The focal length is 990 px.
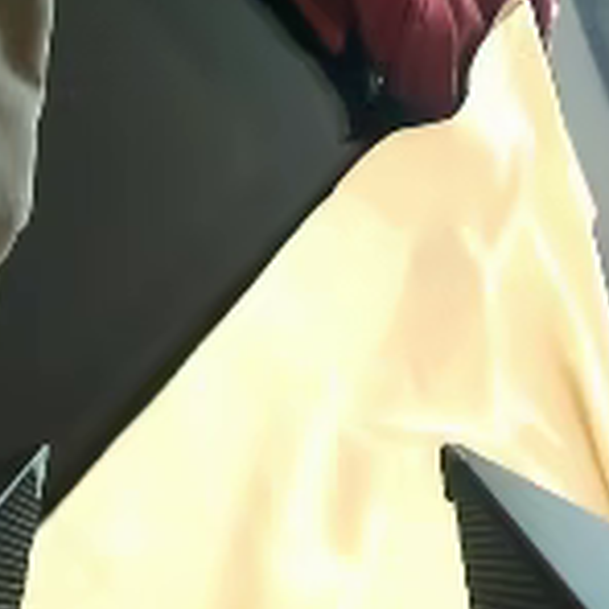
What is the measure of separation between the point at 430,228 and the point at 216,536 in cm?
19.8

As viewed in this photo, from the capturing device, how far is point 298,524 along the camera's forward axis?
1.316 ft

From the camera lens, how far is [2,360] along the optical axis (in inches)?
12.20

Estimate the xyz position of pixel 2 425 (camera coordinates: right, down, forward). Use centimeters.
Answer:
(-9.6, 3.9, 30.8)

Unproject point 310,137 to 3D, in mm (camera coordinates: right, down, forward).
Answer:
(3, -74, 438)

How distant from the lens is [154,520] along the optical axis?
352mm

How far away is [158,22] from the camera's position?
1.238 feet

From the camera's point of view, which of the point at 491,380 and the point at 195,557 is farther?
the point at 491,380

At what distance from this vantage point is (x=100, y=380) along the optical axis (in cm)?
33.9

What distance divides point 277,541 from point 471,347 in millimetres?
166

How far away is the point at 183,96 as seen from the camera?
0.38m

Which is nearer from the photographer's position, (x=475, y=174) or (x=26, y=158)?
(x=26, y=158)

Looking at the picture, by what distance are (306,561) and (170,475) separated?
0.08 meters

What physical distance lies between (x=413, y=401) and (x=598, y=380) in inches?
7.08

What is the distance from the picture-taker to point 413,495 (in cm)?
45.9

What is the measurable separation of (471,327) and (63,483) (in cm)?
25.2

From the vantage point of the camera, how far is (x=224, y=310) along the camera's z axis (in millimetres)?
386

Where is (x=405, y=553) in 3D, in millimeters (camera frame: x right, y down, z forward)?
(46, 113, 452)

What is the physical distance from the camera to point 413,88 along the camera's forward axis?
1.564 ft

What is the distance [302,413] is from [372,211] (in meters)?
0.11

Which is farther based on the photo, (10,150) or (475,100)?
(475,100)
